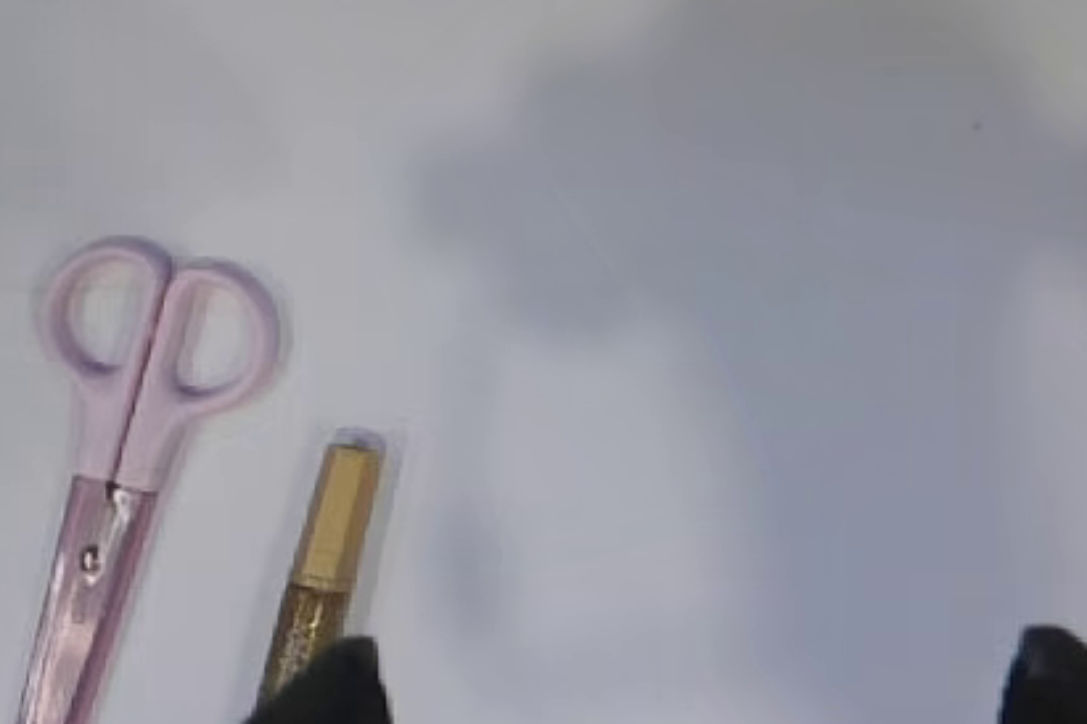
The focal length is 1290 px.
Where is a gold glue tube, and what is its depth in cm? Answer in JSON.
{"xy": [339, 511], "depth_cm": 29.4}
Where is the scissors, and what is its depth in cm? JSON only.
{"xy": [141, 405], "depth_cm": 30.0}
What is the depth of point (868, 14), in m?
0.307
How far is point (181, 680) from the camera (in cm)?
30.5
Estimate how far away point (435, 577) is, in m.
0.305
